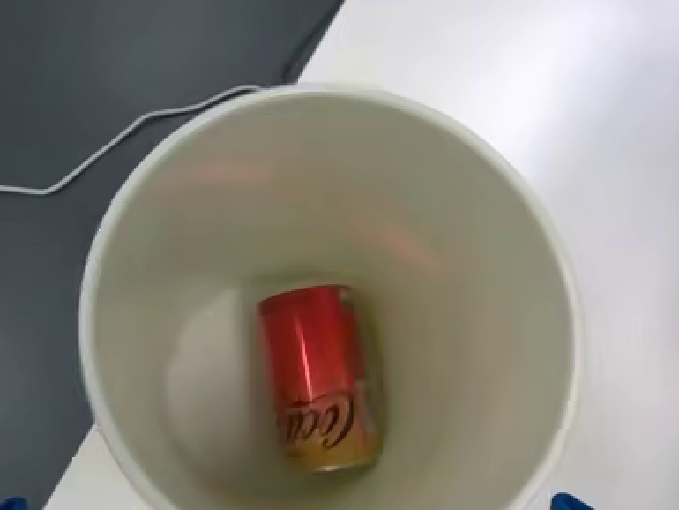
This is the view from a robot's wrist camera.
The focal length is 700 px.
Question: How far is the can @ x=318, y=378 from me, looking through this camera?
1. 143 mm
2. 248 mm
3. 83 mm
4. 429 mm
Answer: 4

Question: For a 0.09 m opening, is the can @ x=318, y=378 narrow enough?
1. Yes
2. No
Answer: 1

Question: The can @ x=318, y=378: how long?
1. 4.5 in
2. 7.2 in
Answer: 1

